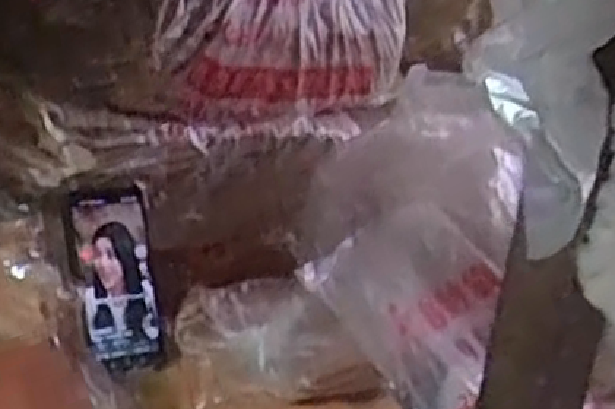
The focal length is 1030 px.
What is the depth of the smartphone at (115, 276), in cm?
86.9
